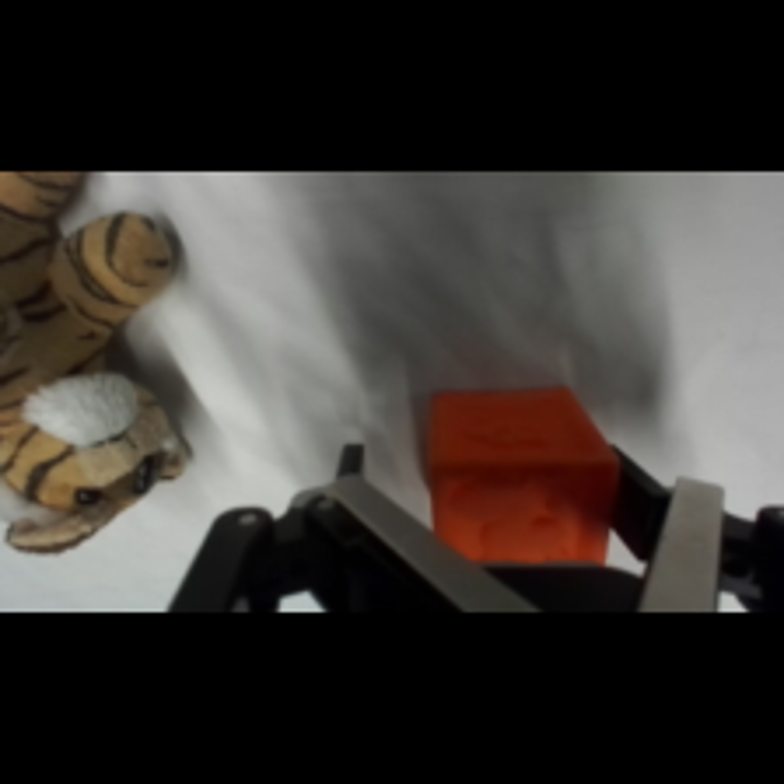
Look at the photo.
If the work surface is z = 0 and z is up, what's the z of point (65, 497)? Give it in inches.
2.0 in
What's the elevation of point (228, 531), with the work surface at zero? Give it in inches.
3.4 in
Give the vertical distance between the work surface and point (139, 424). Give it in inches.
1.5 in
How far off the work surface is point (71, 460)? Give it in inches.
2.1 in
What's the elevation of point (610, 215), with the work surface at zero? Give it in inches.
0.0 in
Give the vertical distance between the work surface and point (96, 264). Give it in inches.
0.9 in
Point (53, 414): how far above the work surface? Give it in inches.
2.0 in
